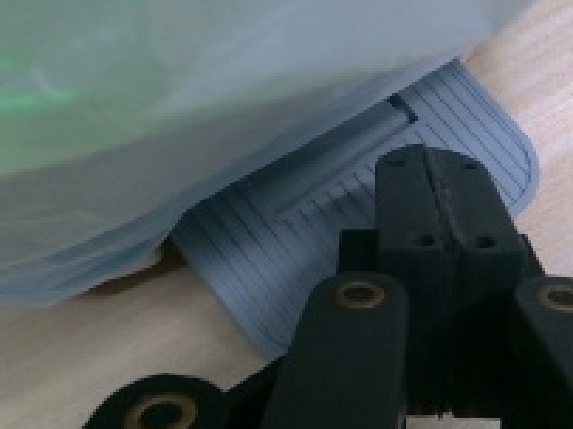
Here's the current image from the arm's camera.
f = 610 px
Operator: What's the camera depth reading for the ribbed grey pedal at (342, 201)? Tell me briefly.
Robot: Approximately 4.5 inches.
Operator: What's the camera depth reading for the surface at (515, 91)? Tell me briefly.
Robot: Approximately 5.4 inches.
Operator: What's the camera depth reading for the surface at (421, 317)? Tell me briefly.
Robot: Approximately 3.0 inches.
Operator: What's the camera depth reading for the surface at (337, 292)? Tell me briefly.
Robot: Approximately 2.9 inches.
Operator: What's the camera depth reading for the surface at (213, 331)? Tell me briefly.
Robot: Approximately 4.6 inches.
Operator: What's the camera depth reading for the surface at (438, 373)? Tell me briefly.
Robot: Approximately 3.1 inches.
Operator: distance camera the surface at (241, 207)
Answer in a sentence.
Robot: That's 4.9 inches.
Operator: Depth reading at the surface at (433, 294)? Answer in a sentence.
Robot: It's 3.0 inches away.
